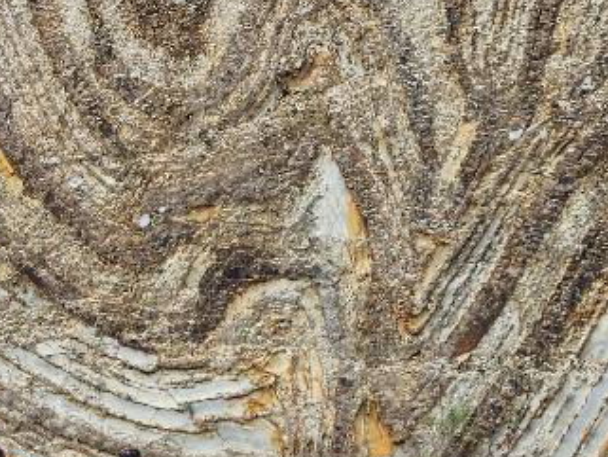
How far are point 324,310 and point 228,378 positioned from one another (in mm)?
1062

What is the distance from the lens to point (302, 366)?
16.0 meters

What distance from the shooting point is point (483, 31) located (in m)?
17.4

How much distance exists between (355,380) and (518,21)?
390 cm

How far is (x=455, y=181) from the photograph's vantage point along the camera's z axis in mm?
16752

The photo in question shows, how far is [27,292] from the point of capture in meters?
16.4

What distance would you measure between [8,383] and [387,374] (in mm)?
3337

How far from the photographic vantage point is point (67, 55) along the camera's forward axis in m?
17.4

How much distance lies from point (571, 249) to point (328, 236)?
2.14m

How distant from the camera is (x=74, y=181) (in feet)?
55.1

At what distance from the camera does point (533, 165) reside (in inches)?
659

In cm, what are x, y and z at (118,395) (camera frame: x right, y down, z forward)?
(-163, 146, 1596)

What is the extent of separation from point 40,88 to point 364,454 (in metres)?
4.67

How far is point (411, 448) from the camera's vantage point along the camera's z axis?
15743 millimetres

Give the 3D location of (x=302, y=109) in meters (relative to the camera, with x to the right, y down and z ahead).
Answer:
(-0.02, -1.11, 17.11)

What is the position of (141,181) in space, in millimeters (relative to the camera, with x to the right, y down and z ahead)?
(-1499, -437, 16787)

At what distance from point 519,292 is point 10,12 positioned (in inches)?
220

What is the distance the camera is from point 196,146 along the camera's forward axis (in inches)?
666
